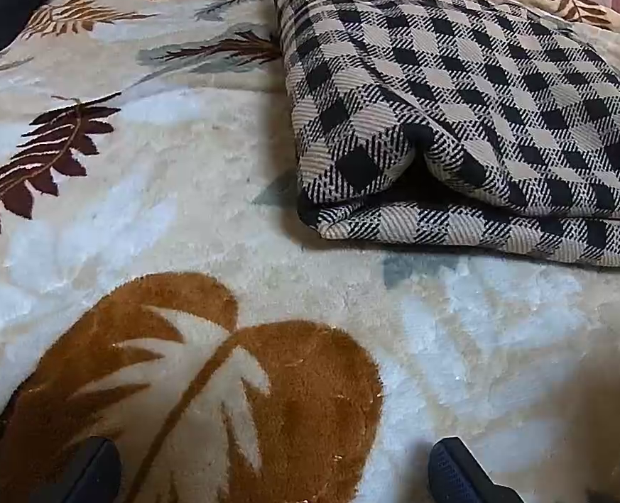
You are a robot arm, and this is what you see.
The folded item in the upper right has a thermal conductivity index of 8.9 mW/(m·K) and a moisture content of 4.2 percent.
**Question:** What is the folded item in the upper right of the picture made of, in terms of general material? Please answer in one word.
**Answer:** Fabric

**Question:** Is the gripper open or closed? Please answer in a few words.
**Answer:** The gripper is open.

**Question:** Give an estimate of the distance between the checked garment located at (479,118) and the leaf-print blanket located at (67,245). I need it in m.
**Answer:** 0.185

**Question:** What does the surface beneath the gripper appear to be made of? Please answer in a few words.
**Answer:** Soft, plush fabric.

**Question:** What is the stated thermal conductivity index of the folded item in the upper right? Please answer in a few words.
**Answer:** 8.9 mW/(m·K)

